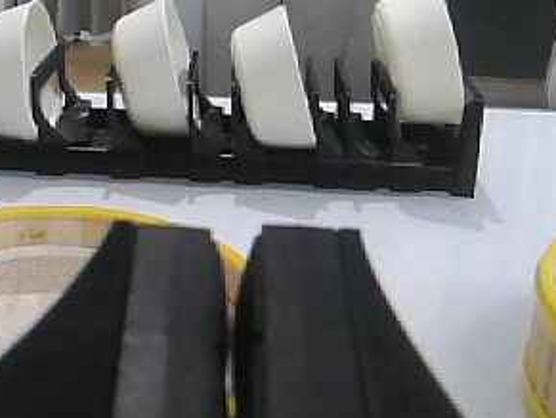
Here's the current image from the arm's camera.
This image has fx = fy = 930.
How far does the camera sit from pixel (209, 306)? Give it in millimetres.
98 mm
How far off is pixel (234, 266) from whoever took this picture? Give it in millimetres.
481 mm
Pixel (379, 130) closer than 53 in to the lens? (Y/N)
Y
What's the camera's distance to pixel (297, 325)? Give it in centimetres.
9.5 cm
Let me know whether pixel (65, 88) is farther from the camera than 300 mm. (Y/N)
Y
